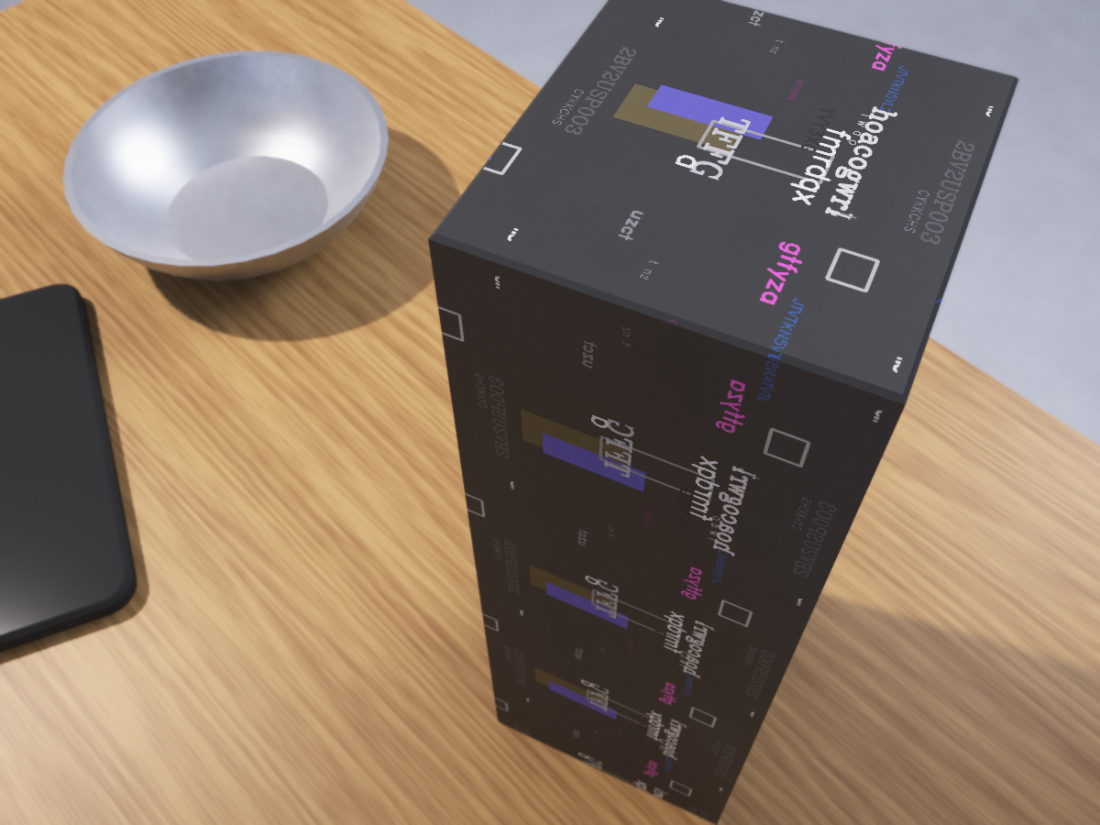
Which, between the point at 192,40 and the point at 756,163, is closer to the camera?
the point at 756,163

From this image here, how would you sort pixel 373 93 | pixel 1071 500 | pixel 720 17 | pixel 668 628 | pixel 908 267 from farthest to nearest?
pixel 373 93 > pixel 1071 500 > pixel 668 628 > pixel 720 17 > pixel 908 267

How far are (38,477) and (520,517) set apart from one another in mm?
227

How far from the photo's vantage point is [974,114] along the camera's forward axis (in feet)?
0.545

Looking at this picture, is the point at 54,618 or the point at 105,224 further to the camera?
the point at 105,224

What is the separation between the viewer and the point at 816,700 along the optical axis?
12.61 inches

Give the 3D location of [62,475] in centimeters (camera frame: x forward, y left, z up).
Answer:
(36.0, 16.6, -2.1)

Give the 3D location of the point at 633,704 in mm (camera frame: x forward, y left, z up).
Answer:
(256, -20, -71)

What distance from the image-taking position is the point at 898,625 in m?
0.334

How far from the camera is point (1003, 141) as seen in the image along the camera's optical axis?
1500 mm

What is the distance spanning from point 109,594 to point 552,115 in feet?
0.791

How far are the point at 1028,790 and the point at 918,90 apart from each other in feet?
0.733

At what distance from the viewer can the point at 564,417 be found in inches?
6.79

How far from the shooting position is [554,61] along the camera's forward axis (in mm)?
1615

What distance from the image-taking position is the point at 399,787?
1.005 feet

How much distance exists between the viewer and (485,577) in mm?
238

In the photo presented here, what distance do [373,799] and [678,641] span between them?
133mm

